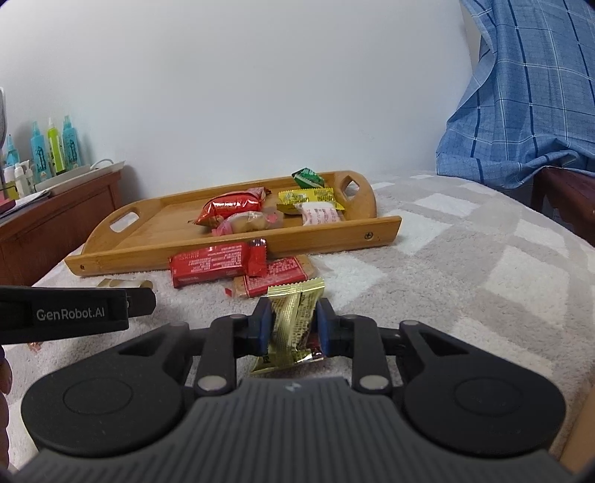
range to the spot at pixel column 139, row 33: 540 millimetres.
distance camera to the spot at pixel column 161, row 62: 584 millimetres.
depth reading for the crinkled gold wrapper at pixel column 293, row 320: 125 millimetres.
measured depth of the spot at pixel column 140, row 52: 566 millimetres.
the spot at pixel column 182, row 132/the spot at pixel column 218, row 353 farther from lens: The spot at pixel column 182, row 132.
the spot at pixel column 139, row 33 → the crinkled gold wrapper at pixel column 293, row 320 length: 868 millimetres.
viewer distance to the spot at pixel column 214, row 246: 232 millimetres.
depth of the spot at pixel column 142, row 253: 246 millimetres.
